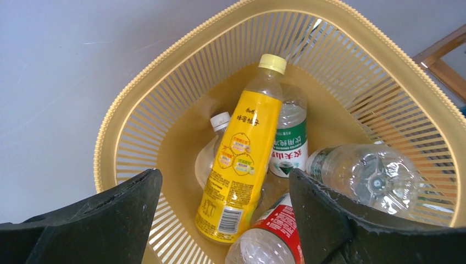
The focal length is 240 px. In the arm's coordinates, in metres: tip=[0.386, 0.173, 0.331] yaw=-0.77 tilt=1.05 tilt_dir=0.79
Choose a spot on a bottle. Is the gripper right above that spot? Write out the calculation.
Bottle: pixel (235, 180)
Going straight down, the gripper lands at: (226, 177)
Offset right in the picture ≈ 0.011 m
Offset up in the picture ≈ -0.002 m
Picture right, in the arm's axes = (cos(yaw), sin(yaw)) = (cos(-0.77), sin(-0.77)) = (0.718, -0.696)
Picture up, in the arm's axes = (-sin(yaw), cos(yaw)) = (0.696, 0.718)
Move = offset right × picture right + offset up × picture up = 0.011 × (0.718, -0.696) + (-0.002) × (0.696, 0.718) = (0.007, -0.009) m
New position = tip + move = (0.386, 0.173) + (0.007, -0.009) = (0.393, 0.164) m
Length of the move = √(0.007² + (-0.009)²) = 0.011 m
Lined up (within 0.02 m)? 0.011 < 0.02, so yes
